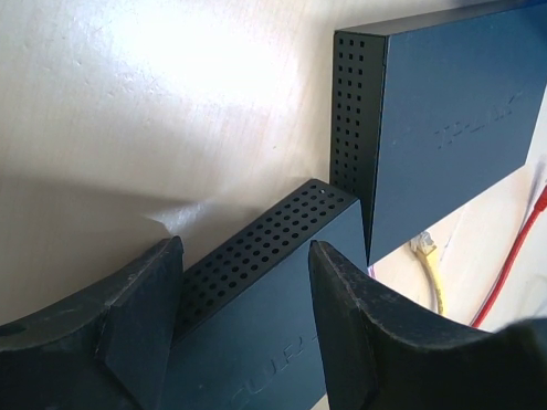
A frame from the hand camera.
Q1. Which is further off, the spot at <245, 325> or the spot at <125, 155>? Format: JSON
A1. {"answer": "spot at <245, 325>"}

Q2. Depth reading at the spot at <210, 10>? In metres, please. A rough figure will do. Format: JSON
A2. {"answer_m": 0.12}

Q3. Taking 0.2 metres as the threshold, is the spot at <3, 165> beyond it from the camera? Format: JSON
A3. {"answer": false}

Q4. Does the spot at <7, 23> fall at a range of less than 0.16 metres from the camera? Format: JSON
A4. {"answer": true}

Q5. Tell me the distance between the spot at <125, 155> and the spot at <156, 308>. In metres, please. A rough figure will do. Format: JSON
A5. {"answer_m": 0.05}

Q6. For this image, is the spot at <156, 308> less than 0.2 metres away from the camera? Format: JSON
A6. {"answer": true}

